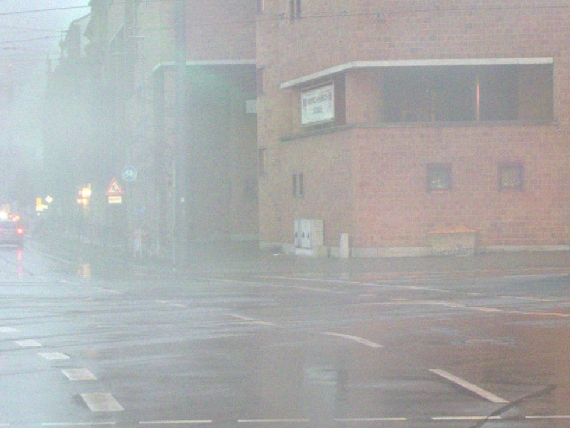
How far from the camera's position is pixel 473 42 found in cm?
6671

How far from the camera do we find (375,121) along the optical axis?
68.1m

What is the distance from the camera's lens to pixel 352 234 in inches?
2746

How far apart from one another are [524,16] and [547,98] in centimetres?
353

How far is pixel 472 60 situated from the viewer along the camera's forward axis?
66.7 meters

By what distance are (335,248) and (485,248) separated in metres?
7.28

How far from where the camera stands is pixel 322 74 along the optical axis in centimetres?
7417

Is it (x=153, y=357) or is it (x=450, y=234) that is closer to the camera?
(x=450, y=234)

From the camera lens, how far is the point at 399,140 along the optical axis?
6700 centimetres

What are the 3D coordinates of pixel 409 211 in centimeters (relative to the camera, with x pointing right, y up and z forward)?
(420, 9, 6698)

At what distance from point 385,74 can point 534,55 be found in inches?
209

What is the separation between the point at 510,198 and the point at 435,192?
252cm

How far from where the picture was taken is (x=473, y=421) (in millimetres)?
14270

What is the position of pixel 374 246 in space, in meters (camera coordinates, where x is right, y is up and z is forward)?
(3.02, -1.07, 67.09)

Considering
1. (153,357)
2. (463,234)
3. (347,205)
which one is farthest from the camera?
(153,357)

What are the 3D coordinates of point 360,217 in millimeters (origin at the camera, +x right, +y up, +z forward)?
(2620, -139, 69265)

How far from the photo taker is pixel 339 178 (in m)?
72.0

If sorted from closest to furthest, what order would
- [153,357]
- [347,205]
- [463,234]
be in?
[463,234] → [347,205] → [153,357]

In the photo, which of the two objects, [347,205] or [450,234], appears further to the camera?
[347,205]

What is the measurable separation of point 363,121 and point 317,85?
901 cm

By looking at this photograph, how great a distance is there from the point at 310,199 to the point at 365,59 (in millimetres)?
10881

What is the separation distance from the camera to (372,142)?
6704cm

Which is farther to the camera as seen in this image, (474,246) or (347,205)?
(347,205)
